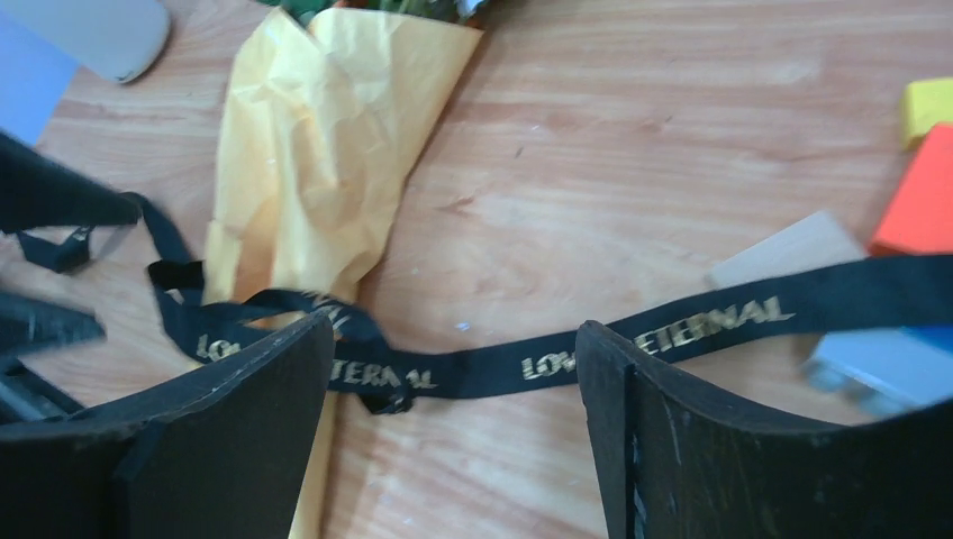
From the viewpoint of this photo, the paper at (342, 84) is 25.1 centimeters away.
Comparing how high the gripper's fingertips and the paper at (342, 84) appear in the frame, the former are lower.
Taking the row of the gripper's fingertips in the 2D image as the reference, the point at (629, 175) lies above it.
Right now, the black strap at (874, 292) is 13.9 centimeters from the gripper tips.
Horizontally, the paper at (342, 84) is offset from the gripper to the left.
